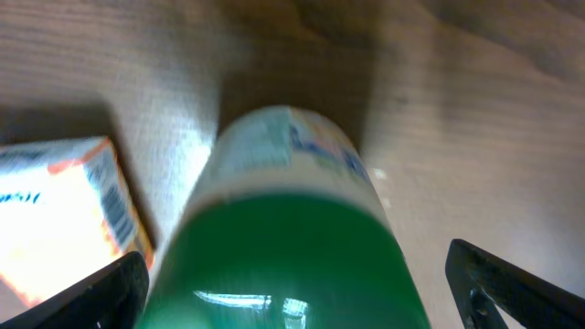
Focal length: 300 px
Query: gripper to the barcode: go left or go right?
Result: Left
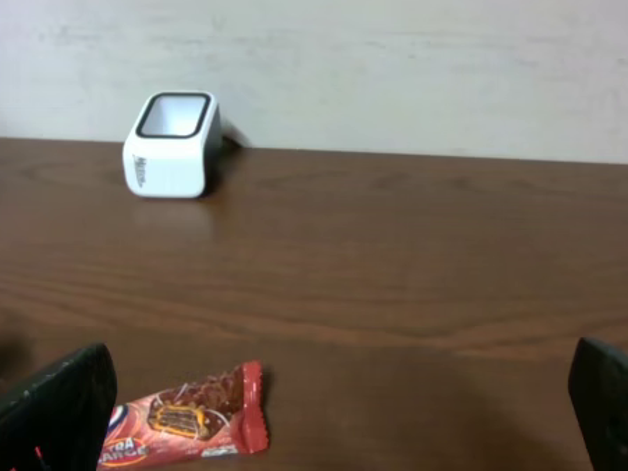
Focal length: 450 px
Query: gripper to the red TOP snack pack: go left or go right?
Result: Left
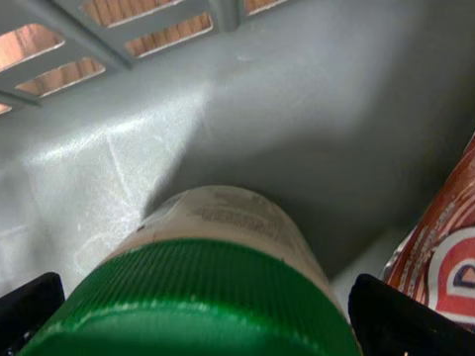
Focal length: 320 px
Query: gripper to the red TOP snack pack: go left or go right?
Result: Right
